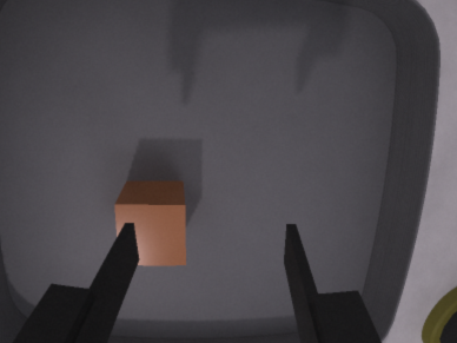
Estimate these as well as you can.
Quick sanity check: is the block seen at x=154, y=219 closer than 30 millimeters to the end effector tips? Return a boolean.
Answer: false
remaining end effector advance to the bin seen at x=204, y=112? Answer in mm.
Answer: 110 millimeters
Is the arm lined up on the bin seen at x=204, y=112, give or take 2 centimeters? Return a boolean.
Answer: false
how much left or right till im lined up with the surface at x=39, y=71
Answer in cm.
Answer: left by 12.5 centimeters
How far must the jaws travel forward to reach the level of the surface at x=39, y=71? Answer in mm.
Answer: 96 millimeters
